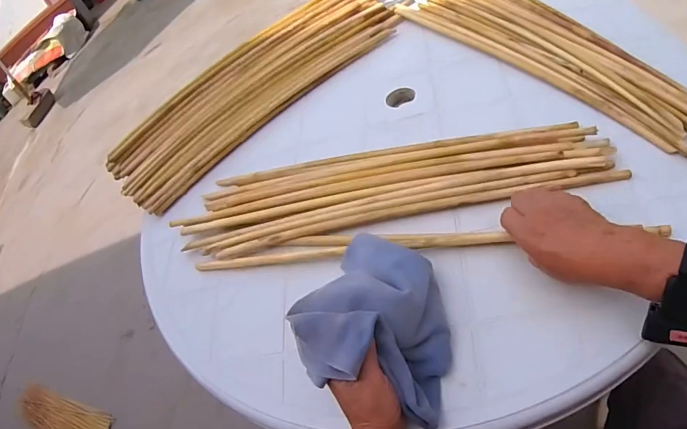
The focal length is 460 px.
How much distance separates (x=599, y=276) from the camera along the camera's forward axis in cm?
32.6

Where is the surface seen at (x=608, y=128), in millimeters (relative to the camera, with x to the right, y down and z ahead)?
(308, -115, 471)

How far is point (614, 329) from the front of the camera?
0.35 m

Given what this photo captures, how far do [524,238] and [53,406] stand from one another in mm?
2037

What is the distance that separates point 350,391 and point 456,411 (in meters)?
0.10

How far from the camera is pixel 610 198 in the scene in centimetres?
41.9

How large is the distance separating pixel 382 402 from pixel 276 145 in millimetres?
430

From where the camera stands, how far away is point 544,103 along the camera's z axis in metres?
0.53

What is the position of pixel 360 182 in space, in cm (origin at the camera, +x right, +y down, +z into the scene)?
(2.0, -3.8, 53.2)

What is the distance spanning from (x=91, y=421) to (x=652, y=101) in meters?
1.92

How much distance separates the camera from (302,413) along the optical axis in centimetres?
43.7

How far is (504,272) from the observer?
42.8cm

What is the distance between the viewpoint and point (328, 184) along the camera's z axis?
1.809ft

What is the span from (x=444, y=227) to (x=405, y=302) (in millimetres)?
127

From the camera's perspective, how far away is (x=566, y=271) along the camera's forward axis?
1.151 feet

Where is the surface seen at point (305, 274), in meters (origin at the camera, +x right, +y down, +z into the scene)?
(-0.043, 0.066, 0.506)

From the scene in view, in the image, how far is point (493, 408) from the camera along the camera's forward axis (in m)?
0.36

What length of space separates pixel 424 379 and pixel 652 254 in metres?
0.23
